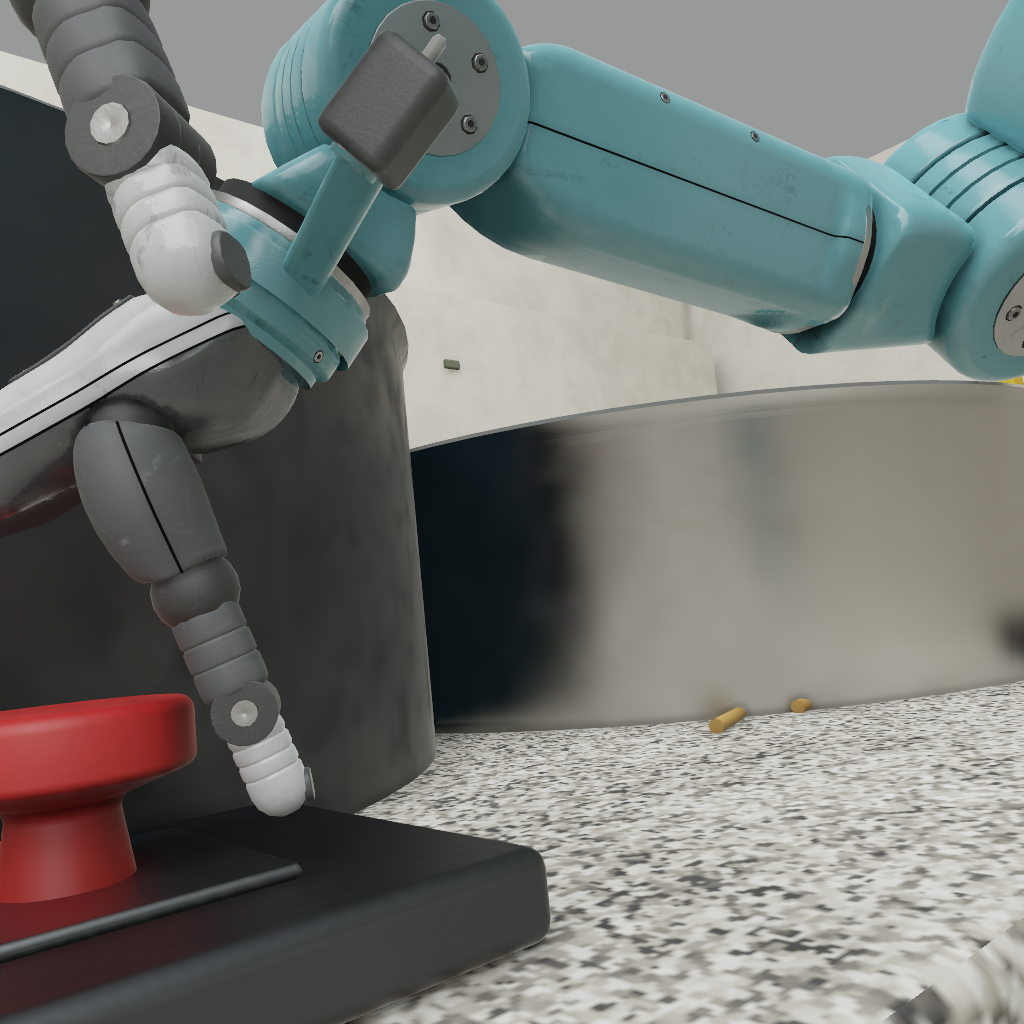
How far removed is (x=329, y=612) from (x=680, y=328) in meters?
3.658

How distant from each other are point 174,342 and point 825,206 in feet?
0.785

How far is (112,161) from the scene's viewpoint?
14.1cm

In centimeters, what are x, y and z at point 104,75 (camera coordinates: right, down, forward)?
(-6.3, -6.8, 14.2)

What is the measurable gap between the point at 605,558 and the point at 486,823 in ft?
1.035

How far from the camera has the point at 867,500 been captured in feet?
2.213

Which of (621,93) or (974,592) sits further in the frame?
(974,592)

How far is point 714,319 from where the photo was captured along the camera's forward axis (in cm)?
384.0

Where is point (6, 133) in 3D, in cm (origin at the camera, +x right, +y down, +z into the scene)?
(-18.4, -13.8, 33.3)

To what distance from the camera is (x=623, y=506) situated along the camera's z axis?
68.0 cm

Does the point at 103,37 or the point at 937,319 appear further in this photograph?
the point at 937,319

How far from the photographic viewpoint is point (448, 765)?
565mm

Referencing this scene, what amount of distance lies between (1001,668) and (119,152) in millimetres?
718

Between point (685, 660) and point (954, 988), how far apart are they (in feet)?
1.518

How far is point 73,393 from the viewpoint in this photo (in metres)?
0.233

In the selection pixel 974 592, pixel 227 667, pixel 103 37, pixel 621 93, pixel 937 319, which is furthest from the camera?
pixel 974 592

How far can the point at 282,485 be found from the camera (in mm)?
424

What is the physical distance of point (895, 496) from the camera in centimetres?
68.0

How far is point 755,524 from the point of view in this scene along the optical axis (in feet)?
2.185

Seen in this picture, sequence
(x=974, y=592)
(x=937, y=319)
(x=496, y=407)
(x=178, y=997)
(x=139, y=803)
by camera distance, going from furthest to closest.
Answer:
(x=496, y=407) → (x=974, y=592) → (x=937, y=319) → (x=139, y=803) → (x=178, y=997)

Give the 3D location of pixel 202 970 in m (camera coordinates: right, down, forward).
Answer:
(-0.062, 0.092, 0.183)

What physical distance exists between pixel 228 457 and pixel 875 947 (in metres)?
0.302

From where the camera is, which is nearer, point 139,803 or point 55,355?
point 55,355
